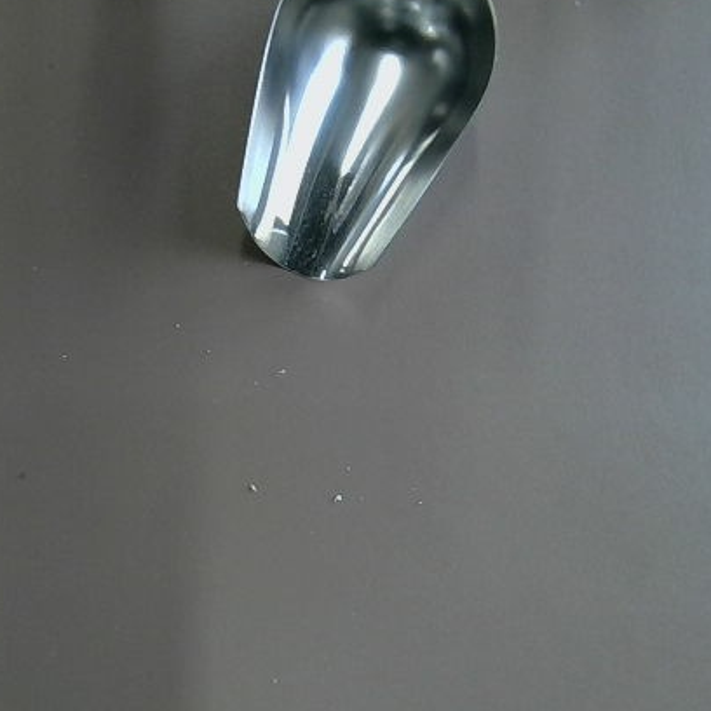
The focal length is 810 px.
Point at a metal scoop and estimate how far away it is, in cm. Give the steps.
Position in the image: (377, 60)
Opposite edges: (257, 98), (455, 138)
Size in the image = sqrt((455 - 257)^2 + (138 - 98)^2) = 202 px
True size ≈ 8.9 cm
Depth = focal length * true size / size in the image = 810 * 8.9 / 202 = 35.7 cm
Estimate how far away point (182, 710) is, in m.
0.36
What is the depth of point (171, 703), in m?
0.36
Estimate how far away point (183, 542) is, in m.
0.37
